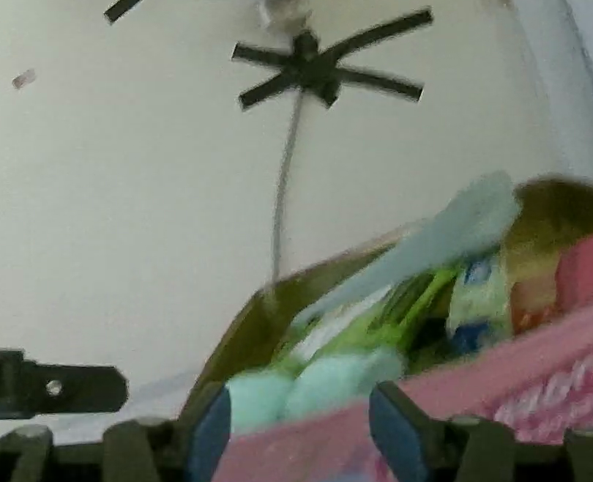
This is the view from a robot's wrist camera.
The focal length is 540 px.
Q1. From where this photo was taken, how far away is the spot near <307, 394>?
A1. 10.0 inches

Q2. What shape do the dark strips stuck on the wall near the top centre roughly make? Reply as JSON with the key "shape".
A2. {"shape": "star"}

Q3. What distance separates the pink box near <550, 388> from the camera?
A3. 8.3 inches

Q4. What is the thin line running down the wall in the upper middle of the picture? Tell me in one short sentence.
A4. It looks like a thin grey cable hanging down the wall.

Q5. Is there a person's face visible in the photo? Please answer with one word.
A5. No

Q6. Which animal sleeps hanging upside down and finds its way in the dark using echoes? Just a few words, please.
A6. A bat

